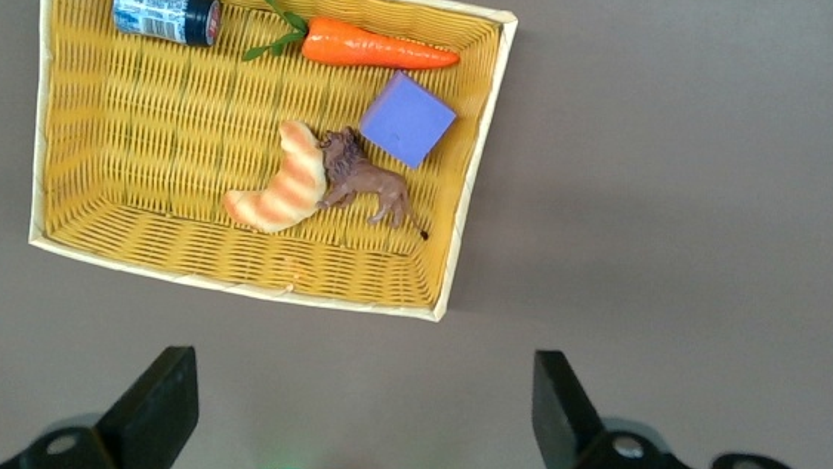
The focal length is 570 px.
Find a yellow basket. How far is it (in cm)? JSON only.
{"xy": [154, 126], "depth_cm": 55.4}
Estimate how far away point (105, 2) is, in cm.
51.5
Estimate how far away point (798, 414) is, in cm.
65.1
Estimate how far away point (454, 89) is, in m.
0.550
